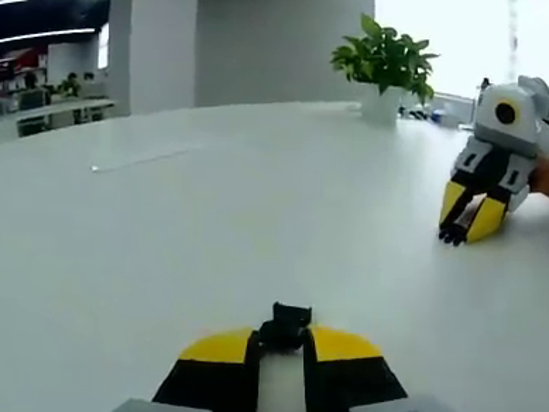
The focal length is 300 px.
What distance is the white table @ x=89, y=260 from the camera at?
about 0.181 meters
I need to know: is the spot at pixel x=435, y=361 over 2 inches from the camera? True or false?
true
